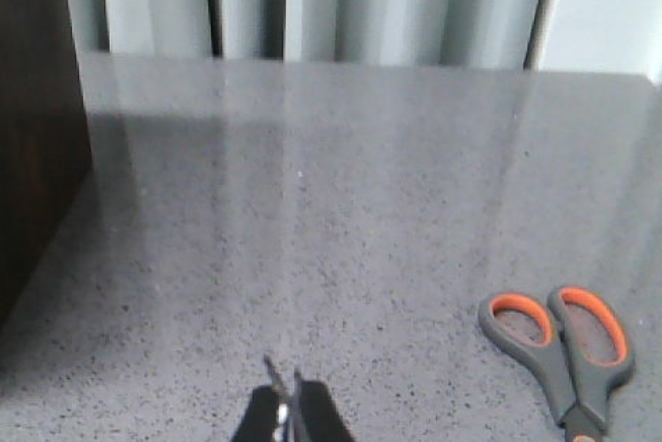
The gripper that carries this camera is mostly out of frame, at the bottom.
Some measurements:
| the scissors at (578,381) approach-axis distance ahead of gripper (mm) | 199 |
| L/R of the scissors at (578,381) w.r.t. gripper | right |
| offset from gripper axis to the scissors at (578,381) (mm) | right 149, down 113 |
